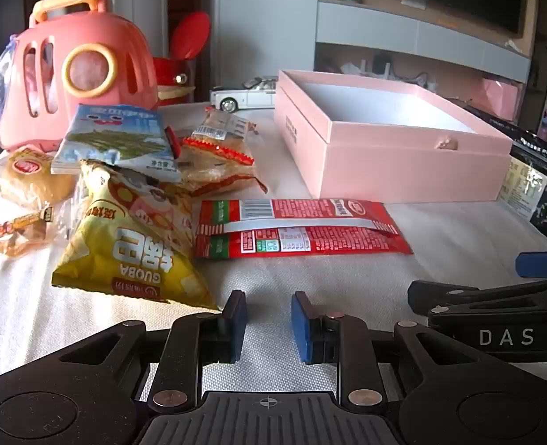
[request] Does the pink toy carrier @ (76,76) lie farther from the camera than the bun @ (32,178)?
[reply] yep
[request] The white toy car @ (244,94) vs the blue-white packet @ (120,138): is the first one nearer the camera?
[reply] nope
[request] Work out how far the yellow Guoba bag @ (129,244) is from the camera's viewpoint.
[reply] 0.147 metres
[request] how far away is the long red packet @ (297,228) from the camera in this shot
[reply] 0.211 metres
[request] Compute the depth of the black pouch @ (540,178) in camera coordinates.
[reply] 0.369 metres
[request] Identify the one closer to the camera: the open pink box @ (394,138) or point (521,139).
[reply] the open pink box @ (394,138)
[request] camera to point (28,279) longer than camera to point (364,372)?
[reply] yep
